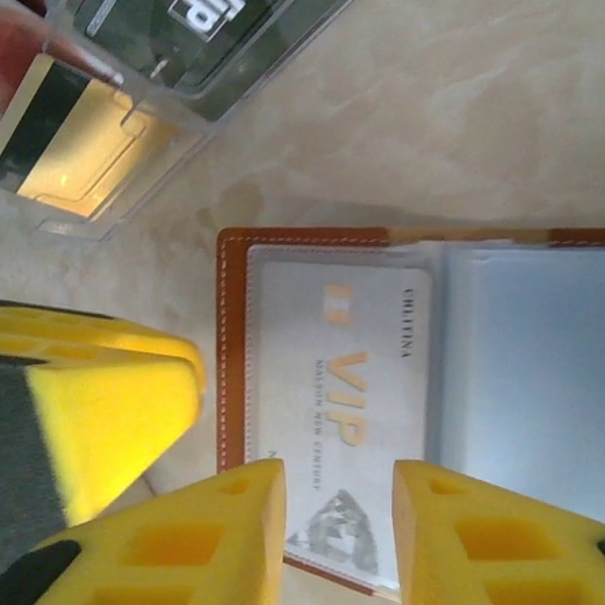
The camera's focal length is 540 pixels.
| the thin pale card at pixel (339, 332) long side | 92 mm |
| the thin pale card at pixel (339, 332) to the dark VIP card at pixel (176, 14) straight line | 110 mm |
